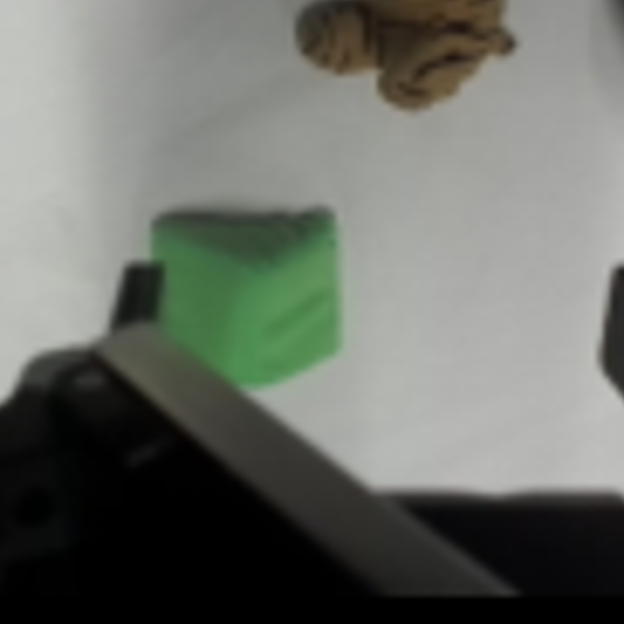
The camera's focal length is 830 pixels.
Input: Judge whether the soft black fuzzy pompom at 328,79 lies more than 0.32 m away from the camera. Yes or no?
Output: no soft black fuzzy pompom in view
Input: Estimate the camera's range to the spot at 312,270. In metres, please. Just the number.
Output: 0.440
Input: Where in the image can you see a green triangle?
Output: 250,291
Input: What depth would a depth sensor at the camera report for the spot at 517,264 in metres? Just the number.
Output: 0.476
